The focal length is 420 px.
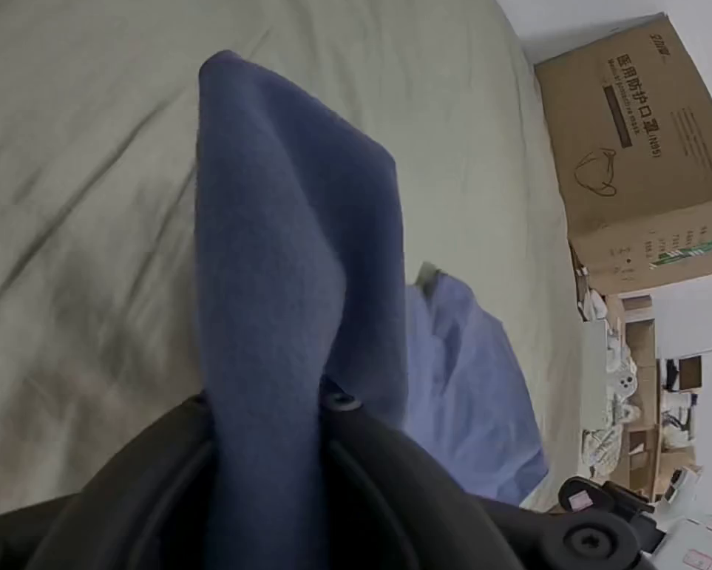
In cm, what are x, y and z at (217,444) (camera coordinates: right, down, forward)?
(-2.6, 3.3, 7.9)

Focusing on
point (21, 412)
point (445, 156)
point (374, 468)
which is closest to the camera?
point (374, 468)

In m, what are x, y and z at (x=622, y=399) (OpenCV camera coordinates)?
(0.742, 0.340, 1.022)

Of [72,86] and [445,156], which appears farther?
[445,156]

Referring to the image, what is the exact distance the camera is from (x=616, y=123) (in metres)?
0.956

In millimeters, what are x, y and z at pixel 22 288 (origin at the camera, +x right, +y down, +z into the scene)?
(-107, 6, 107)

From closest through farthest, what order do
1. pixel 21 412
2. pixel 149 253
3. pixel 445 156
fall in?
pixel 21 412, pixel 149 253, pixel 445 156

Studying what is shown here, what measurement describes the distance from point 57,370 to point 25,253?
4.1 cm

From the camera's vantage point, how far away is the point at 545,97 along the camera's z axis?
111.8cm

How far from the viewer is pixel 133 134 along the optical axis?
14.5 cm

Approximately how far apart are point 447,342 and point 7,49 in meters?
0.329

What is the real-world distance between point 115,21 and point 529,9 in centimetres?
121.3

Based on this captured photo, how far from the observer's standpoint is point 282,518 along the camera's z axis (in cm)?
7.8

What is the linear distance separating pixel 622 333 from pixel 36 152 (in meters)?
1.950

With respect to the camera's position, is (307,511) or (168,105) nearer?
(307,511)

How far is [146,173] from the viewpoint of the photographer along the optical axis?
0.491 ft

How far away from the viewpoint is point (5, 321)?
0.335 ft

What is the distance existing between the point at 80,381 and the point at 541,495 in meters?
0.707

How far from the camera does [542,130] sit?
0.948m

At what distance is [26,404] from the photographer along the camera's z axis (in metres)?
0.105

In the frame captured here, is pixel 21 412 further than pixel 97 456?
No

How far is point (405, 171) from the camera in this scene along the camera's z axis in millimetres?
322

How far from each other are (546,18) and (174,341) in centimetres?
130.2
